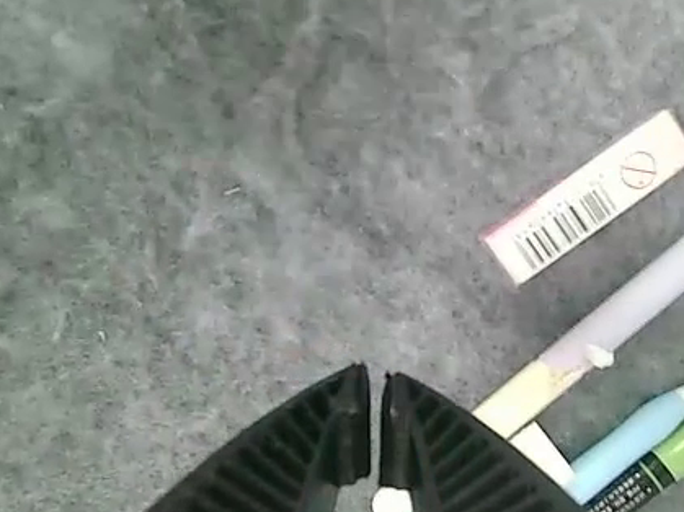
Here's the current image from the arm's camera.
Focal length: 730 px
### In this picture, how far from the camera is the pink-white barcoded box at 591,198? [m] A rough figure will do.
about 0.19 m

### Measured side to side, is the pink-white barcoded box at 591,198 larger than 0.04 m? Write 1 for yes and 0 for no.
0

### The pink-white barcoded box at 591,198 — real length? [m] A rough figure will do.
about 0.06 m

